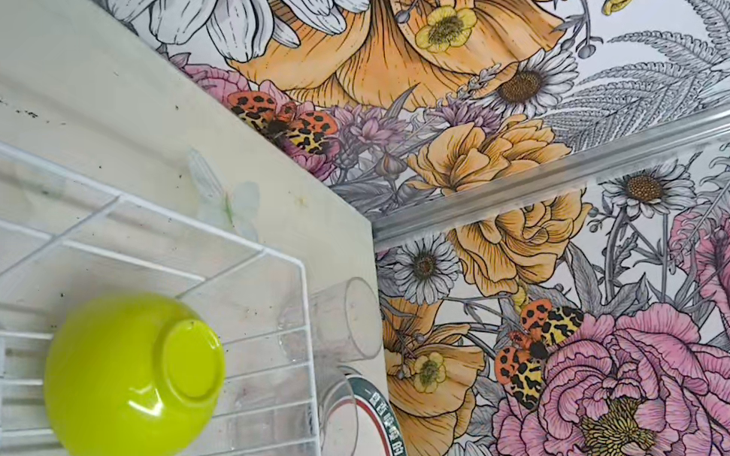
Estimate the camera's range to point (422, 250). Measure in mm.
880 mm
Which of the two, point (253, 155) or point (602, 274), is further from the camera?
point (602, 274)
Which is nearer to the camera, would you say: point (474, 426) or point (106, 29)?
point (106, 29)
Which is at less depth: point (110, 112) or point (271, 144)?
point (110, 112)
